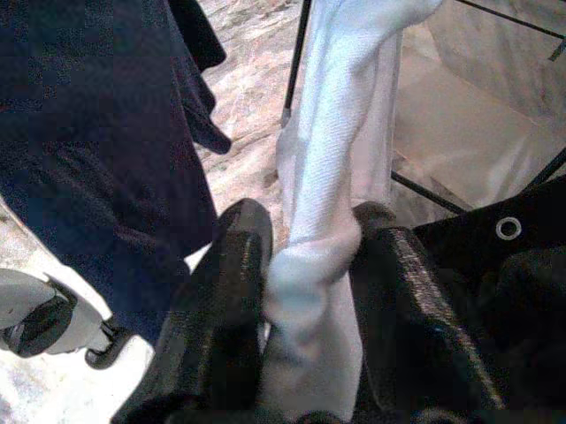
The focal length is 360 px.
Query: Estimate the true distance between the point at (240,35) and the point at (244,155).
Options: 253 mm | 401 mm
Result: 401 mm
Query: I'd like the distance from the camera to the point at (351,109).
Options: 142 mm | 591 mm | 69 mm | 289 mm
Result: 69 mm
Query: what depth is the point at (423,17) at
Options: 322 mm | 670 mm | 155 mm | 75 mm
Result: 75 mm
Query: Compare the depth of the point at (263,364) and the point at (240,35). Which is farther?
Options: the point at (263,364) | the point at (240,35)
Result: the point at (240,35)
Query: Can you tell how much farther the camera is from the point at (244,155) than from the point at (397,400)?
Options: 847 mm | 1798 mm | 3815 mm
Result: 847 mm
Query: Give the depth of the point at (415,160) relative to the camera.
Options: 866 mm | 188 mm | 88 mm | 404 mm
Result: 866 mm
